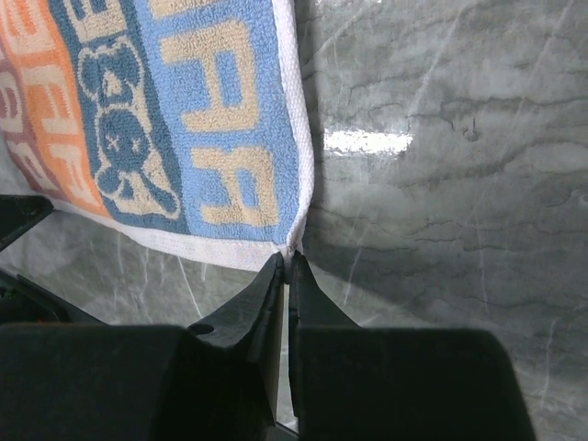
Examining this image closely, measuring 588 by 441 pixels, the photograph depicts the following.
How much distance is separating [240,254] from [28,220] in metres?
0.190

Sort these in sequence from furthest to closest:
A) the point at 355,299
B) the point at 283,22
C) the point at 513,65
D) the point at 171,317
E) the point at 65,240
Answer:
the point at 65,240 → the point at 171,317 → the point at 355,299 → the point at 283,22 → the point at 513,65

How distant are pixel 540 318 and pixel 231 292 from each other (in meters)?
0.144

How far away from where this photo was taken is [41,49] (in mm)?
185

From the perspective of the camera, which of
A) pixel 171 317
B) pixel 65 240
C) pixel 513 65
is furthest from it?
pixel 65 240

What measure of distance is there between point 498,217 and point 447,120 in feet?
0.105

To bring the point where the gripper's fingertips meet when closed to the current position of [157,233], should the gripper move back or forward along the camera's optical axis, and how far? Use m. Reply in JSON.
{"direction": "forward", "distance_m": 0.049}

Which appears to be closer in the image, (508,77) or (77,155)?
(508,77)

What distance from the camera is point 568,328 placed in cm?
10.8

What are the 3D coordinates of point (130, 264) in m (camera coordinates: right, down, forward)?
(-0.123, 0.033, 0.257)

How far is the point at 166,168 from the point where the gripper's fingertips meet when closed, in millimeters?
73

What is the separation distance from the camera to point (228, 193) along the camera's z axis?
15.4 cm

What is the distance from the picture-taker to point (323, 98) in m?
0.119

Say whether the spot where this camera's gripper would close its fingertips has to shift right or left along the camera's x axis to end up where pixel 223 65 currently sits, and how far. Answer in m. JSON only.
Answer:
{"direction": "left", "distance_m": 0.022}

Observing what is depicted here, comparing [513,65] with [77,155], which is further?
[77,155]

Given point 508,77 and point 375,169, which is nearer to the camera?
point 508,77

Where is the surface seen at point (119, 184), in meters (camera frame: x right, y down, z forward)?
(-0.098, -0.019, 0.194)

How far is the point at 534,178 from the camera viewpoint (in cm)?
9.6

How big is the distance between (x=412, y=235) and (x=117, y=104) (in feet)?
0.479

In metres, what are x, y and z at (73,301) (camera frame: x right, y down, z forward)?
(-0.237, 0.087, 0.373)

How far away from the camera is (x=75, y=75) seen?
0.588 feet

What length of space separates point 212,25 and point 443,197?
0.314ft

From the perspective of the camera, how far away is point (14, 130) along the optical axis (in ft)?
0.797

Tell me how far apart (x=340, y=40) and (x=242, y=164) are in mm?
59

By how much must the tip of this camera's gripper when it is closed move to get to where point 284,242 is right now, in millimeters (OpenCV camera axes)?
(-2, -9, 0)

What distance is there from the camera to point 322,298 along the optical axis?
9.7cm

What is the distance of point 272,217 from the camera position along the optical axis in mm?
148
